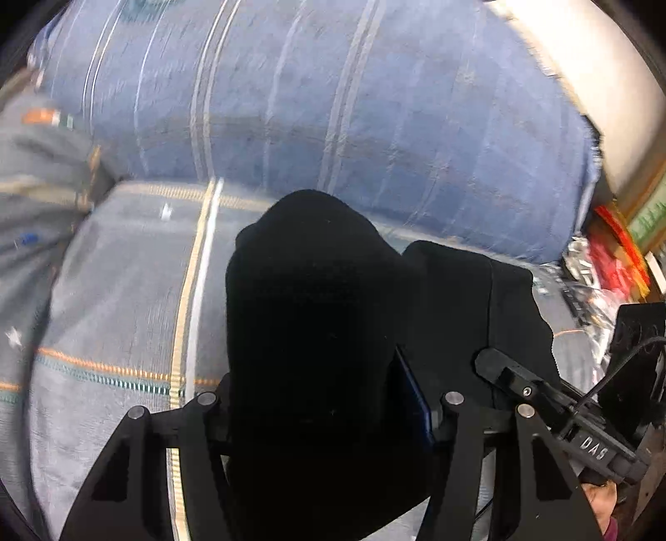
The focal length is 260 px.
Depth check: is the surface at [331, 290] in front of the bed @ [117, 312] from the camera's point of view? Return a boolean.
true
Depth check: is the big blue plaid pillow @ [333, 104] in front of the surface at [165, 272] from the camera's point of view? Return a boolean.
false
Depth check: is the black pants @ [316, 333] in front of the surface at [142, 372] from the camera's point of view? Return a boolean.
true
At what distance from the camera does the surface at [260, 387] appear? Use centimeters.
7.5 centimeters
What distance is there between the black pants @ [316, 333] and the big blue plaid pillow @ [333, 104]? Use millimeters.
264 millimeters
